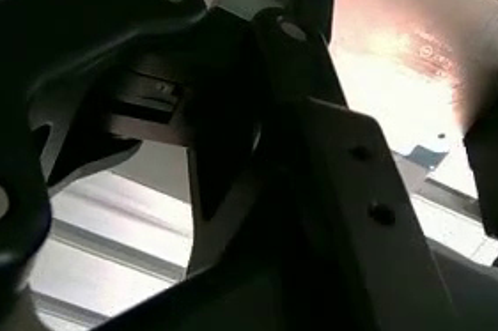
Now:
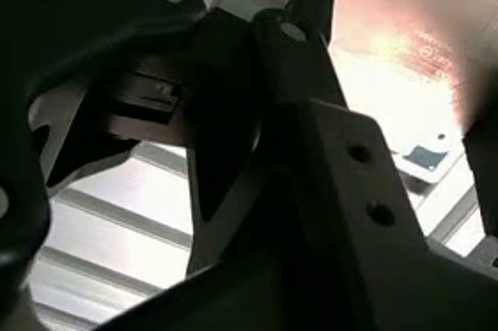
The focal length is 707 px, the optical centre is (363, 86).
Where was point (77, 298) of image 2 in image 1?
out of view
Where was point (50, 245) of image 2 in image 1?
out of view
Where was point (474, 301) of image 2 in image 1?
on the gripper
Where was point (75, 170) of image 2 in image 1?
on the gripper
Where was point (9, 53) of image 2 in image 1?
on the gripper
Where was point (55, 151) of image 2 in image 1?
on the gripper
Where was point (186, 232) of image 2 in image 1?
out of view
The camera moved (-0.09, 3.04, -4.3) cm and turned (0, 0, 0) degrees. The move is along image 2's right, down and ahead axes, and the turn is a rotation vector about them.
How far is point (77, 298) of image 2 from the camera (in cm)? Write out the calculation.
Match in image 1: out of view, so can't triangulate
Estimated depth ≈ 34.1 cm
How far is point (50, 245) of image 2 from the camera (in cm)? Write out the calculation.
Match in image 1: out of view, so can't triangulate
Estimated depth ≈ 32.1 cm
